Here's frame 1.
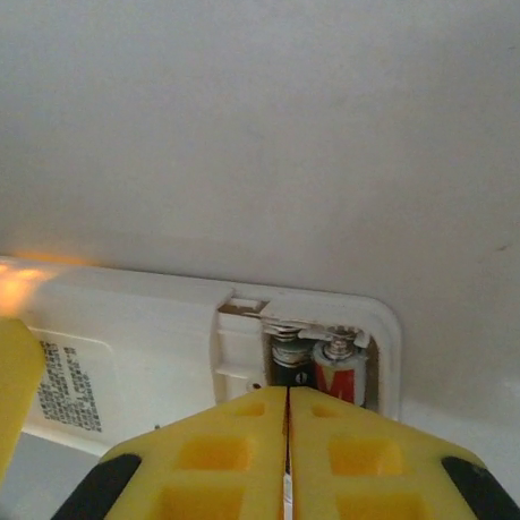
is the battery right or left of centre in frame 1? right
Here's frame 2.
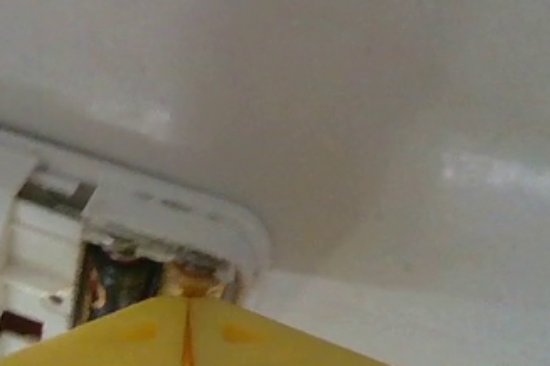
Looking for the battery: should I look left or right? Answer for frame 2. left
